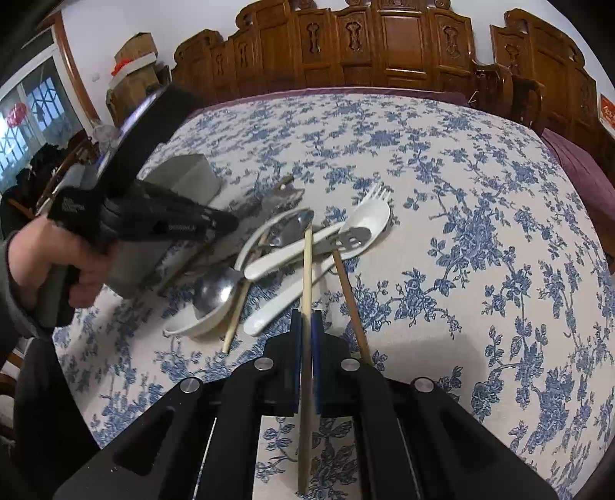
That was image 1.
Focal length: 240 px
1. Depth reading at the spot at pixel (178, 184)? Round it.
Around 24 cm
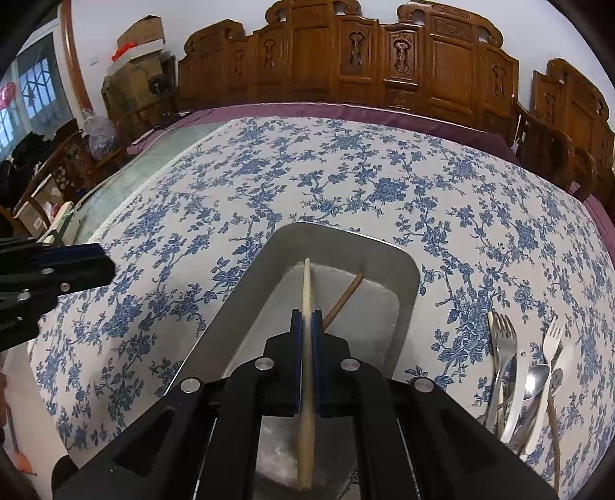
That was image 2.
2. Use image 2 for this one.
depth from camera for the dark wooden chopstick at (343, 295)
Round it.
Around 21 cm
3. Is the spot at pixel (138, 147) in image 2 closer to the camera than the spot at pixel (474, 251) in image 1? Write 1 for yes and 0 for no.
0
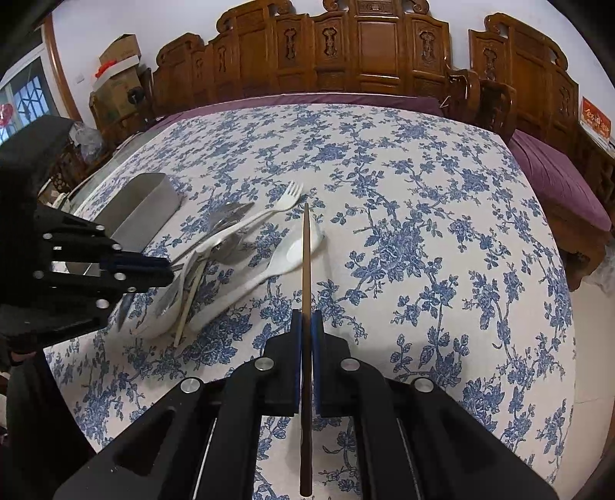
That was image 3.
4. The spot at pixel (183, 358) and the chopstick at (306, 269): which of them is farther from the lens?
The spot at pixel (183, 358)
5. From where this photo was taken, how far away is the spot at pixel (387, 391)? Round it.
Around 6 cm
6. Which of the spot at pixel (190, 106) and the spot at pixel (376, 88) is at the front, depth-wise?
The spot at pixel (376, 88)
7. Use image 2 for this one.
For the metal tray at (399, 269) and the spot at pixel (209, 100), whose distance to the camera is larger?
The spot at pixel (209, 100)
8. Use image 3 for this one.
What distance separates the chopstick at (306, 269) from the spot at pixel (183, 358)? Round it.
Around 14 cm
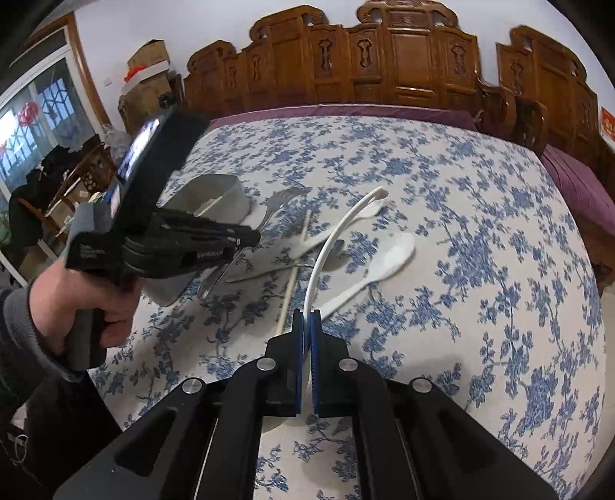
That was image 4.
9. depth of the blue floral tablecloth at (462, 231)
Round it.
Around 25 cm
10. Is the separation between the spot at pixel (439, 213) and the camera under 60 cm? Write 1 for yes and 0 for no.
1
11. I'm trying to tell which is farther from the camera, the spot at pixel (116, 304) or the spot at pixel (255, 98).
The spot at pixel (255, 98)
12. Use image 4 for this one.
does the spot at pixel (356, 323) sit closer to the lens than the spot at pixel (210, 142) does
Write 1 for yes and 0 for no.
1
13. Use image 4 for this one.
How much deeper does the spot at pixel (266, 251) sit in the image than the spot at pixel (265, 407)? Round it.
Around 22 cm
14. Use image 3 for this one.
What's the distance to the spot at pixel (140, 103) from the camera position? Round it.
Around 122 cm
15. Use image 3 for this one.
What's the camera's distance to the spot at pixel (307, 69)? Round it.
Around 95 cm
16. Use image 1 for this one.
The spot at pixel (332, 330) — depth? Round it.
Around 16 cm
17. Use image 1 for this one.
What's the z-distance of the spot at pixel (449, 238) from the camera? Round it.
Around 19 cm
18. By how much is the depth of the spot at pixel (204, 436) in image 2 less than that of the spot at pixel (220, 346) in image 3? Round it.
13 cm
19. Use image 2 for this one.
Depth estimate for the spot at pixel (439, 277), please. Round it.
Around 21 cm
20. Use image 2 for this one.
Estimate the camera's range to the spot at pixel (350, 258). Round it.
Around 21 cm
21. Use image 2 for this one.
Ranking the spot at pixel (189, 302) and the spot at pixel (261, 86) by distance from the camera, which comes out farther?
The spot at pixel (261, 86)
